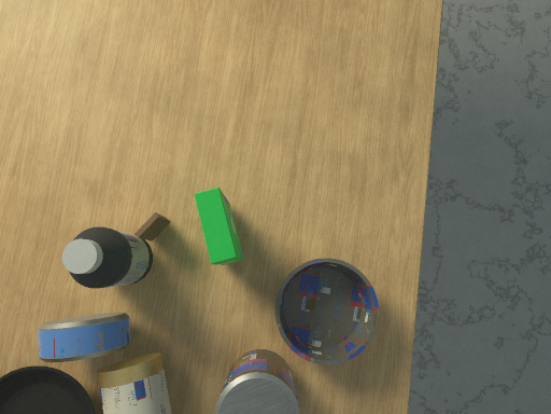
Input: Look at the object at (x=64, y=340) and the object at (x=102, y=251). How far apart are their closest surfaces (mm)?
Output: 29
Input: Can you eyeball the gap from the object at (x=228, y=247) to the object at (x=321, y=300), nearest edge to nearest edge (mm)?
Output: 50
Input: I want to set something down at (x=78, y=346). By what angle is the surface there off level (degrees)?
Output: 14
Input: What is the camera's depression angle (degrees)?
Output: 82
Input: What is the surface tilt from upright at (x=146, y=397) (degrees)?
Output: 51
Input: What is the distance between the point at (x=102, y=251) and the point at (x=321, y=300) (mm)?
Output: 238
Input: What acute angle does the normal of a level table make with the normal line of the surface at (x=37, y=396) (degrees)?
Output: 0
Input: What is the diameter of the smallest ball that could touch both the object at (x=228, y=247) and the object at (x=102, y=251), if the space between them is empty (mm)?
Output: 77
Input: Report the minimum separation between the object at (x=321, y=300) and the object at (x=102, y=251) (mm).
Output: 147
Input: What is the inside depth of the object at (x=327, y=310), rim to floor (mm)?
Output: 40
